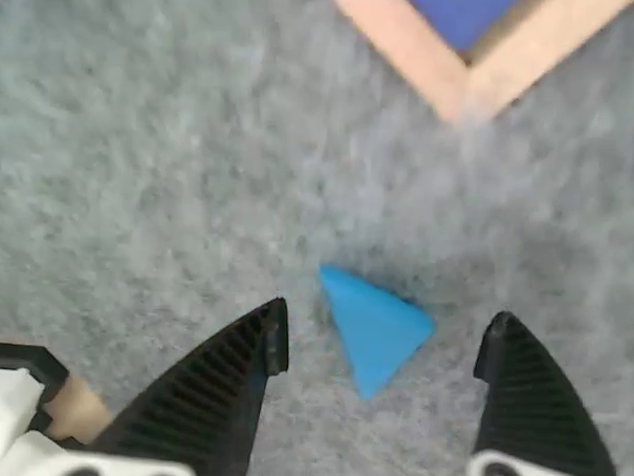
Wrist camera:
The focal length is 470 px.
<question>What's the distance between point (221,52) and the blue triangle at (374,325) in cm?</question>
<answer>about 7.3 centimeters</answer>
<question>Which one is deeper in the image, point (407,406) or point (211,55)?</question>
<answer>point (407,406)</answer>
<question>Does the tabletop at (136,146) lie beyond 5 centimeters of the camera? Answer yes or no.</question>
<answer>yes</answer>
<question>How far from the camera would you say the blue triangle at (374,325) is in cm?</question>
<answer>about 11.9 centimeters</answer>
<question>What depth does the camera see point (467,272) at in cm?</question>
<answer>about 12.4 centimeters</answer>
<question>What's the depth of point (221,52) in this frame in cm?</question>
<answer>about 10.4 centimeters</answer>
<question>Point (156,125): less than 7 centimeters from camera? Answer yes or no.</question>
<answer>no</answer>
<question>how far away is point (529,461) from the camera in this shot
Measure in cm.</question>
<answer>about 7.6 centimeters</answer>
